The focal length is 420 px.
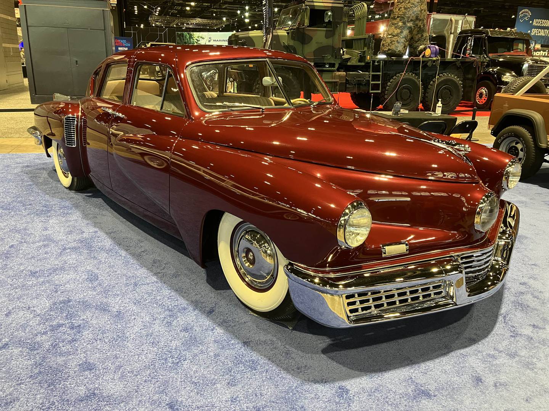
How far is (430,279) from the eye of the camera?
189 centimetres

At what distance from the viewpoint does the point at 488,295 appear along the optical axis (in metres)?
2.11

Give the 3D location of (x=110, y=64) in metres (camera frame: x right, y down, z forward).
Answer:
(-1.42, -1.22, 3.63)

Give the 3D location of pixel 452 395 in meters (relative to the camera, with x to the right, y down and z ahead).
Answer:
(0.76, 0.82, 1.79)

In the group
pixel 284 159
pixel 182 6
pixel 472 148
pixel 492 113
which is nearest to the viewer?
pixel 284 159

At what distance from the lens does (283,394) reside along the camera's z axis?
1.79m

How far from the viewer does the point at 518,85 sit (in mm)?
6422

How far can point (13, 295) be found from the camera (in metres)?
2.48

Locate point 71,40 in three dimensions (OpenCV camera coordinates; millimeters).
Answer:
(-5104, -4163, 10570)

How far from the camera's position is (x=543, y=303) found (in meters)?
2.51

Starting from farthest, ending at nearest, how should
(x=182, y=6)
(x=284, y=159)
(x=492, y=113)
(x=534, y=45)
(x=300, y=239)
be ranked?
(x=182, y=6)
(x=534, y=45)
(x=492, y=113)
(x=284, y=159)
(x=300, y=239)

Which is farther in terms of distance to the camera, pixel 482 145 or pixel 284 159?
pixel 482 145

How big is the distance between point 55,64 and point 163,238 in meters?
9.49

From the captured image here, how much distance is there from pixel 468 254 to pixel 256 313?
115cm

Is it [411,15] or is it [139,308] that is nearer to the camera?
[139,308]

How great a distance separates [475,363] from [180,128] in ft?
6.71

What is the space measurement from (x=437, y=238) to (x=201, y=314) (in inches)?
52.2

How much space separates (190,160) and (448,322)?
5.56 ft

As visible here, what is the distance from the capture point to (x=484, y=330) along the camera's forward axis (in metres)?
2.26

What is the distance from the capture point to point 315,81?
3346 millimetres

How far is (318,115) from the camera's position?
283 cm

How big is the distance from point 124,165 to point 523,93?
543cm

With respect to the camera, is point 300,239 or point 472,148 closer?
point 300,239
